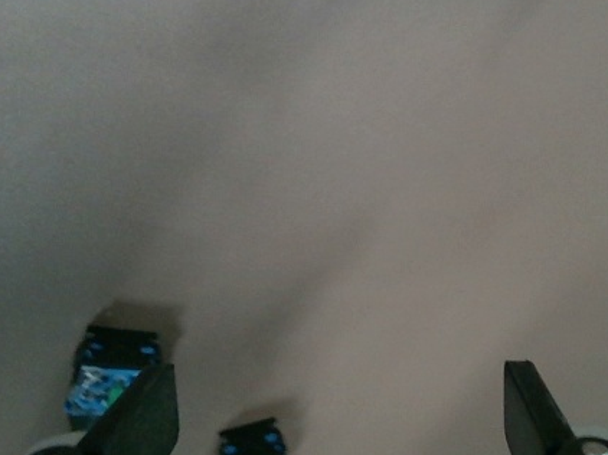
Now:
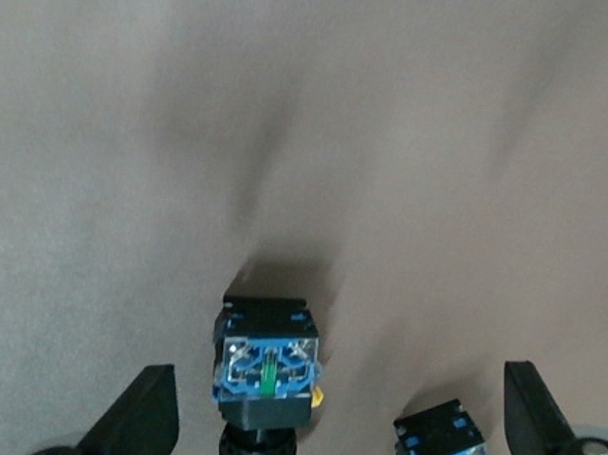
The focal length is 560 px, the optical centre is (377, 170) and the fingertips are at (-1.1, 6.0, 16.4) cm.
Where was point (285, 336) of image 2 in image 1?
[133, 367]
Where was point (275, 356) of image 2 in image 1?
[122, 382]
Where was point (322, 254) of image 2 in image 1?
[177, 299]
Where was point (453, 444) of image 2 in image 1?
[261, 454]
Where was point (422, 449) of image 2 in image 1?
out of view
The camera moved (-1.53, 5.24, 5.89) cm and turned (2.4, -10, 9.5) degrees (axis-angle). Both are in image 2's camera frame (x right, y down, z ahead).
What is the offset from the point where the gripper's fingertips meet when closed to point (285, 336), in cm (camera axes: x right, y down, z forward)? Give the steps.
Match in image 1: (133, 367)
Lens distortion: small
With the camera's turn undone = (133, 367) rotated by (-2.4, 10, -9.5) degrees = (274, 411)
Shift in y = 411 - 336 = 75 px
Pixels from centre = 411 - 170 = 241 px
Depth = (focal length * move down - pixels from centre * move ahead) / shift = (560 * 5.24 - 241 * 5.89) / 75 = (2934.4 - 1419.49) / 75 = 1514.91 / 75 = 20.2 cm
Right of the camera = (x - centre x) * depth / focal length = (285 - 377) * 20.2 / 560 = -3.3 cm
Down from the camera = (y - centre y) * depth / focal length = (336 - 170) * 20.2 / 560 = 6.0 cm
Offset = (right, down, depth) - fingertips = (-3.3, 6.0, 20.2) - (-1.1, 6.0, 16.4) = (-2.2, 0.0, 3.8) cm
Between the fingers? no
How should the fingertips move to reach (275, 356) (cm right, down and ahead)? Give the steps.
Match in image 1: (122, 382)
Lens distortion: small
With the camera's turn undone = (122, 382) rotated by (-2.4, 10, -9.5) degrees = (266, 427)
Shift in y = 427 - 356 = 71 px
Pixels from centre = 427 - 170 = 257 px
Depth = (focal length * move down - pixels from centre * move ahead) / shift = (560 * 5.24 - 257 * 5.89) / 71 = (2934.4 - 1513.73) / 71 = 1420.67 / 71 = 20.0 cm
Right of the camera = (x - centre x) * depth / focal length = (275 - 377) * 20.0 / 560 = -3.6 cm
Down from the camera = (y - centre y) * depth / focal length = (356 - 170) * 20.0 / 560 = 6.6 cm
Offset = (right, down, depth) - fingertips = (-3.6, 6.6, 20.0) - (-1.1, 6.0, 16.4) = (-2.5, 0.6, 3.6) cm
Between the fingers? no
